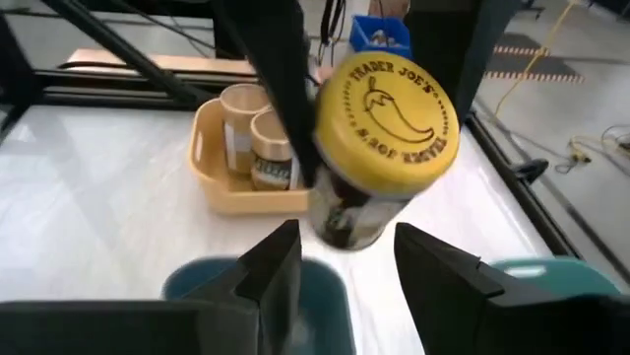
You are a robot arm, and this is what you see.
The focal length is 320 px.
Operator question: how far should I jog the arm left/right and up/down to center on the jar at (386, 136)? Right 8 mm / up 36 mm.
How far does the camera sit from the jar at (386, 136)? 86 mm.
